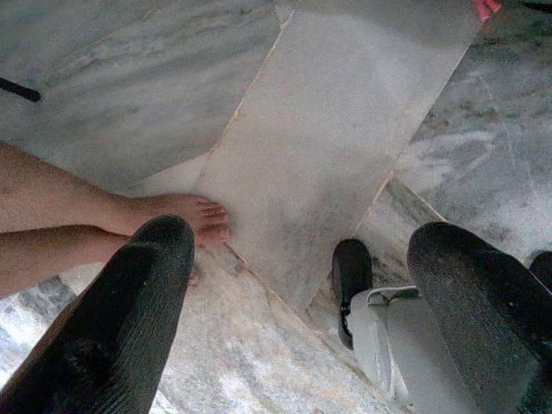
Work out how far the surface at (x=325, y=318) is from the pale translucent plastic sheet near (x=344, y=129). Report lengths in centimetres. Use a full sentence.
The estimated distance from the pale translucent plastic sheet near (x=344, y=129) to the surface at (x=325, y=318) is 34.7 cm.
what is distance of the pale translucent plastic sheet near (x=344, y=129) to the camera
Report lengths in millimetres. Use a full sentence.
The pale translucent plastic sheet near (x=344, y=129) lies at roughly 641 mm from the camera.
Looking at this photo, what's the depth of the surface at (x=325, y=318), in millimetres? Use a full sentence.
The surface at (x=325, y=318) has a depth from the camera of 644 mm.
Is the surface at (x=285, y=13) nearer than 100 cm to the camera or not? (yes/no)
Yes
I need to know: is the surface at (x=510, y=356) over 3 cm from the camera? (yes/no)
Yes
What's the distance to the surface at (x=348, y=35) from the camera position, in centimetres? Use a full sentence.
The depth of the surface at (x=348, y=35) is 63.8 cm.
